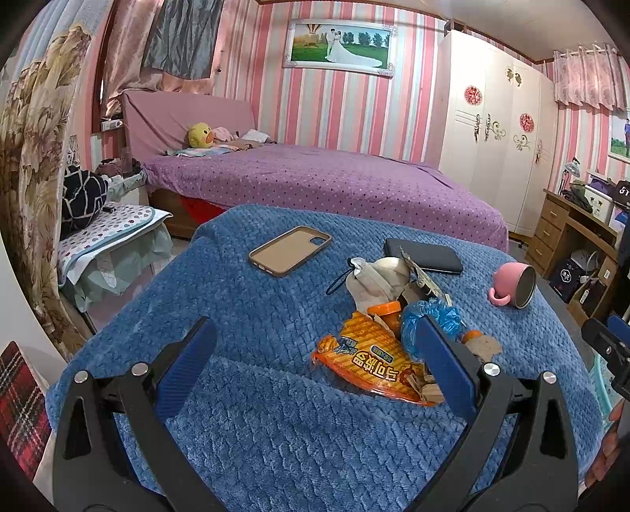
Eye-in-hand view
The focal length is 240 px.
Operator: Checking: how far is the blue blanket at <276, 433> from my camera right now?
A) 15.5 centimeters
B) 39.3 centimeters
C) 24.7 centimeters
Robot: A) 15.5 centimeters
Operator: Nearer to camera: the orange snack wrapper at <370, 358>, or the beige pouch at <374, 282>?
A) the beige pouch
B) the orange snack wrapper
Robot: B) the orange snack wrapper
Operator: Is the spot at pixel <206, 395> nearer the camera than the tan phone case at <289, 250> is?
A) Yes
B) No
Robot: A) Yes
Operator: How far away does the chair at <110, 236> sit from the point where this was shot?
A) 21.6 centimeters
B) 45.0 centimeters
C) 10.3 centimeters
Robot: B) 45.0 centimeters
